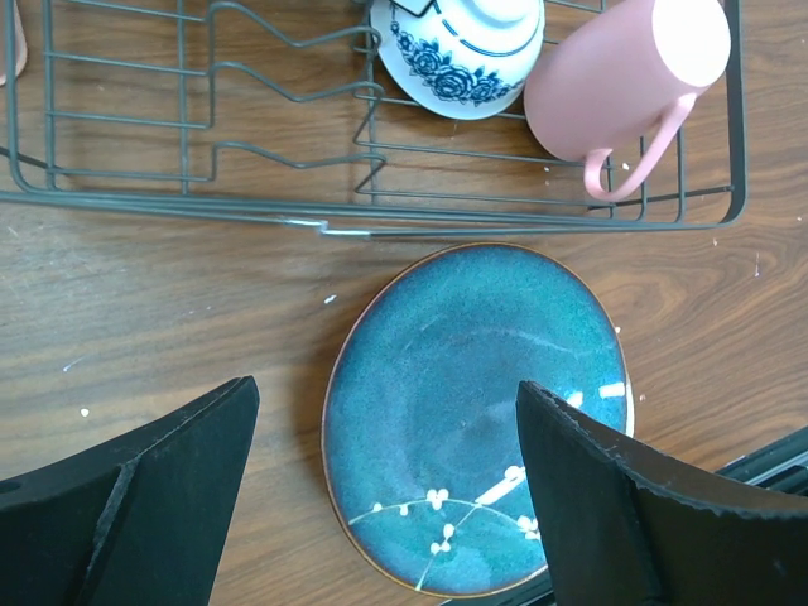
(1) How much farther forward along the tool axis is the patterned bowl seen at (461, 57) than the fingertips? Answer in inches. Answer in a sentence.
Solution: The patterned bowl seen at (461, 57) is 8.7 in ahead.
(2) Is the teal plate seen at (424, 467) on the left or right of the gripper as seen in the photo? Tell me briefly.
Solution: Right for the teal plate.
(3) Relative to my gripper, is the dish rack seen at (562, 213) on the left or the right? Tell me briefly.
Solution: The dish rack? right.
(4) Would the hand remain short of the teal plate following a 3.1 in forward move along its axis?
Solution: no
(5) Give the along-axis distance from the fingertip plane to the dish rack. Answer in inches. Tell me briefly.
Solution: 9.2 in along the approach axis.
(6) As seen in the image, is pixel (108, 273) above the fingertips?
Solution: Yes.
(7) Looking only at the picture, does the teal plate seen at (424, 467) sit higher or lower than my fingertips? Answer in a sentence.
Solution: In the picture, the teal plate seen at (424, 467) appears lower than the fingertips.
